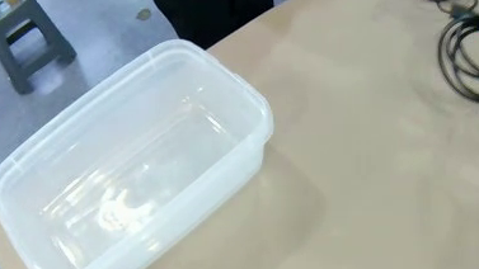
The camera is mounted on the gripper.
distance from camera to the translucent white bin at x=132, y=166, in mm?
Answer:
~638 mm
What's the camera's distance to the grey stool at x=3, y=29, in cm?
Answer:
~167.8 cm
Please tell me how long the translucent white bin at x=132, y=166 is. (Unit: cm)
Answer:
~33.1 cm
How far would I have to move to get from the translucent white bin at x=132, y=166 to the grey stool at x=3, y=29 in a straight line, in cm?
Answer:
~148.6 cm
